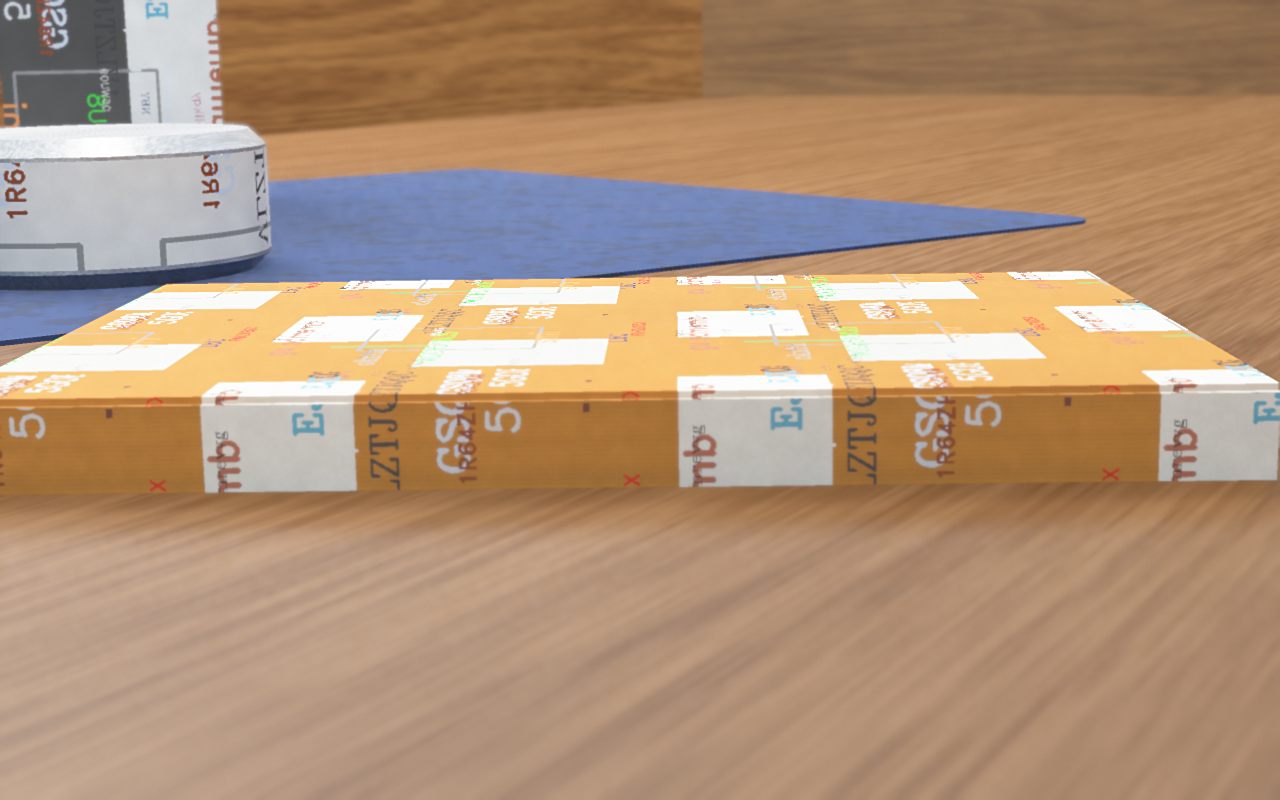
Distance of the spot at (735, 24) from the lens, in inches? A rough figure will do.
152 inches
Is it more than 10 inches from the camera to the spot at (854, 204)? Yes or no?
Yes
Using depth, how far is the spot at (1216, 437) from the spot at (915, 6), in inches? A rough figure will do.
143 inches
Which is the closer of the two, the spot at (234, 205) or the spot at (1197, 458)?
The spot at (1197, 458)
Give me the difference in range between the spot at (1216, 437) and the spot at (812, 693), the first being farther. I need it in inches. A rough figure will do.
3 inches
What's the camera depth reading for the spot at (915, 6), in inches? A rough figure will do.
149 inches
